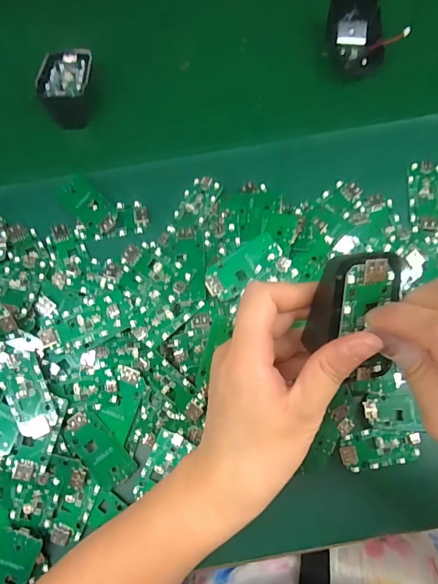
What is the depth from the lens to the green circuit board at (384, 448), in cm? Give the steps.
Opposite edges: (339, 454), (421, 440)
Physical size across the line of sight ≈ 6.6 cm
Size in the image = √((421 - 339)² + (454 - 440)²) = 83 px
Focal length ≈ 400 px
Distance = focal length · physical size / size in the image = 400 · 6.6 / 83 = 31.8 cm
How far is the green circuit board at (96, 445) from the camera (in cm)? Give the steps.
Opposite edges: (71, 416), (127, 480)
Physical size across the line of sight ≈ 6.7 cm
Size in the image = √((127 - 71)² + (480 - 416)²) = 85 px
Distance = focal length · physical size / size in the image = 400 · 6.7 / 85 = 31.5 cm
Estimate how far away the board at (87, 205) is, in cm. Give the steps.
Opposite edges: (64, 182), (112, 229)
Physical size across the line of sight ≈ 6.0 cm
Size in the image = √((112 - 64)² + (229 - 182)²) = 67 px
Distance = focal length · physical size / size in the image = 400 · 6.0 / 67 = 35.8 cm
